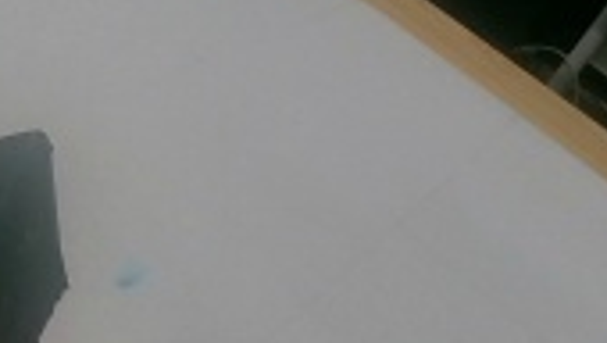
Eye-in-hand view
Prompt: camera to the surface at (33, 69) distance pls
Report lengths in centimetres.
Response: about 31.5 centimetres

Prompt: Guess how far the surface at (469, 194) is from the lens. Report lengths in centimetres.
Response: about 37.3 centimetres

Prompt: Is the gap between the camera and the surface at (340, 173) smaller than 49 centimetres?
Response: yes

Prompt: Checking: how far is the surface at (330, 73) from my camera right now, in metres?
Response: about 0.403 metres

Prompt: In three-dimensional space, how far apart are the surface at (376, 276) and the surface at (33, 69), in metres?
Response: about 0.162 metres

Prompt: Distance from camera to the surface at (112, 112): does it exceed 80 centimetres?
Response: no

